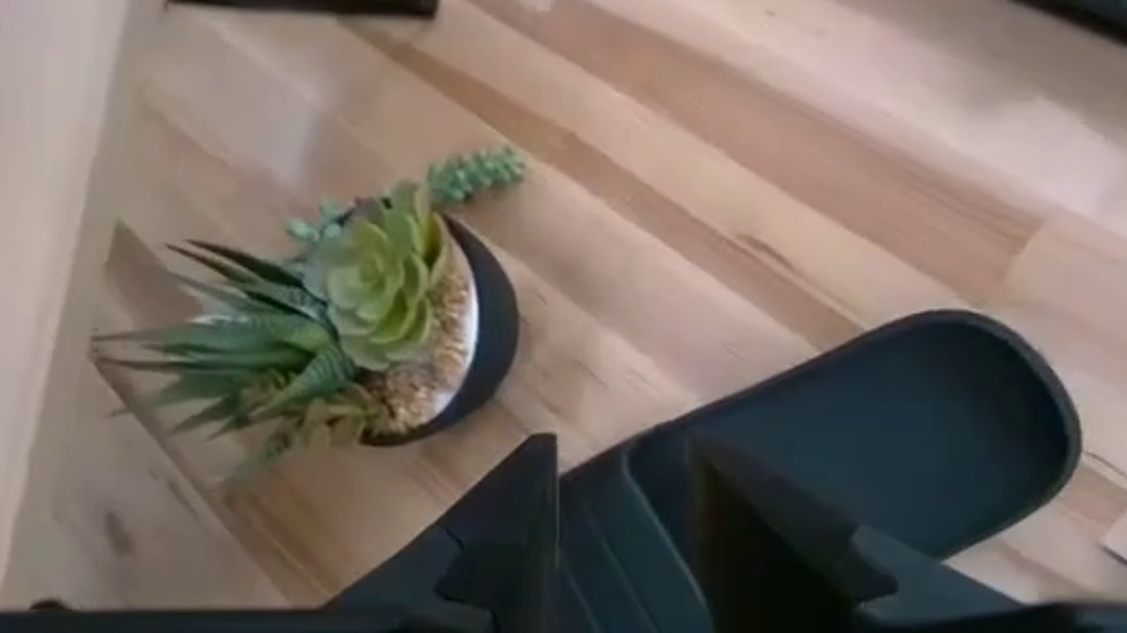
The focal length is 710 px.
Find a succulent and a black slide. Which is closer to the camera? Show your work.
Succulent: pixel (373, 266), depth ≈ 26.8 cm
Black slide: pixel (921, 425), depth ≈ 23.6 cm
Depths: 23.6 < 26.8
Closer: black slide
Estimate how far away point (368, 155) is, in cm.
37.4
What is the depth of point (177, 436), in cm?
42.1
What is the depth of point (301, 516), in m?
0.38
